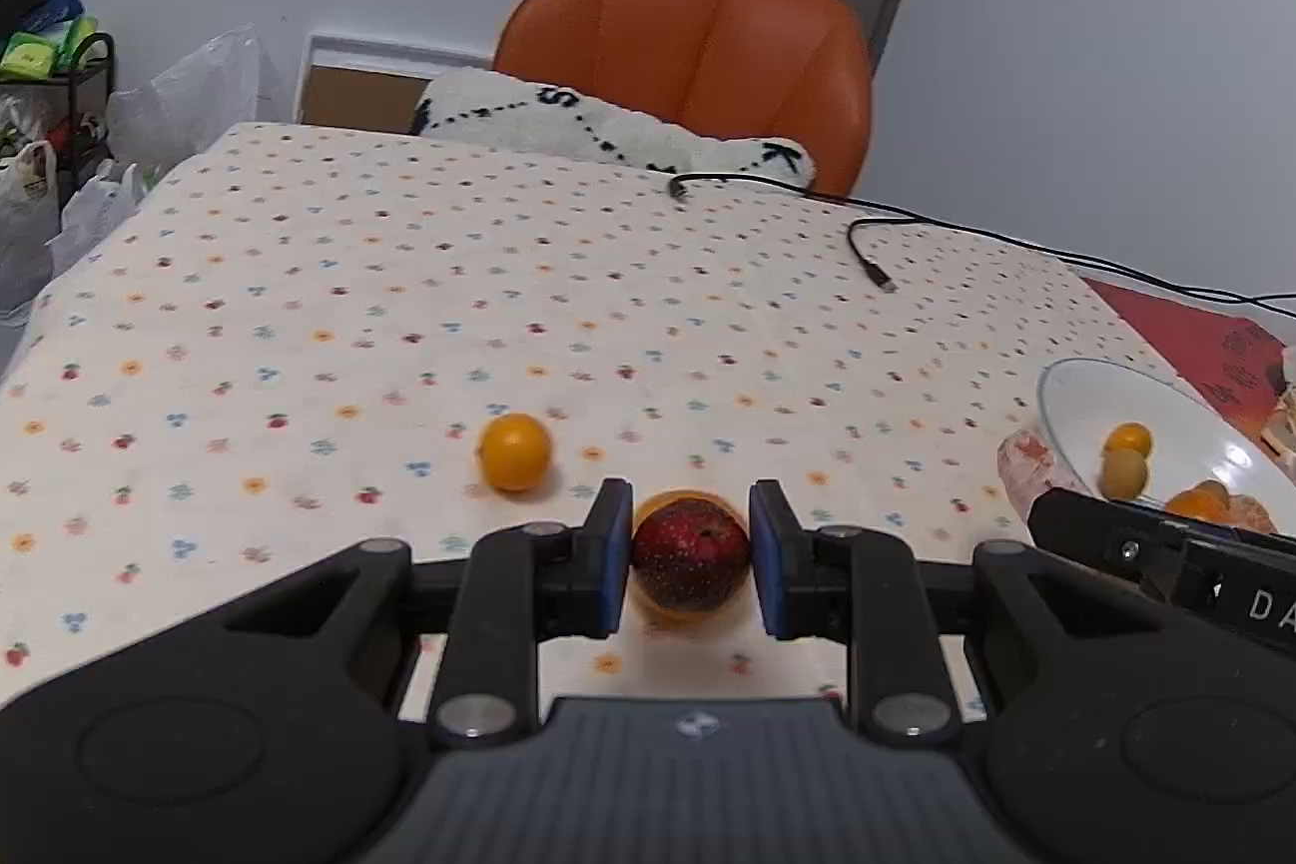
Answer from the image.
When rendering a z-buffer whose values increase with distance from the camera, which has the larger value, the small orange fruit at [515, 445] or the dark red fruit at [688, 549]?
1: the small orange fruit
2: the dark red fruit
1: the small orange fruit
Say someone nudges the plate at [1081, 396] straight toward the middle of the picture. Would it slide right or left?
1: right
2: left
2: left
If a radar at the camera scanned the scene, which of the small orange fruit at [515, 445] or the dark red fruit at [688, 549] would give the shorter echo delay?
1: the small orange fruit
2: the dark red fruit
2: the dark red fruit
